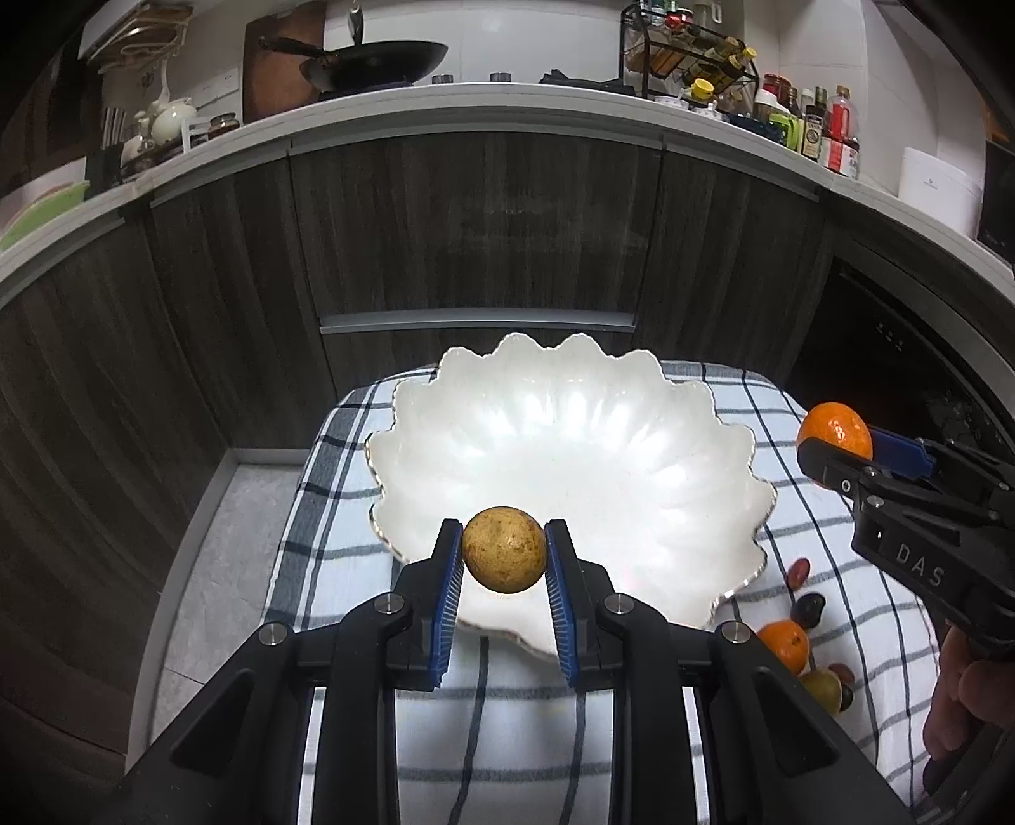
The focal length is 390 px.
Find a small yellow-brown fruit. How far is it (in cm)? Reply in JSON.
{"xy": [502, 539], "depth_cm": 10.8}
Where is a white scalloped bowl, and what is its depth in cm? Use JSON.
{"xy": [576, 433], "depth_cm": 34.8}
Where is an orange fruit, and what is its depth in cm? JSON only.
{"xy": [830, 422], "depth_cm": 13.7}
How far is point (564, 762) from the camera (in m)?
0.158
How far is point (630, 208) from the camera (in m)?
0.524
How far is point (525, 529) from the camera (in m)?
0.112
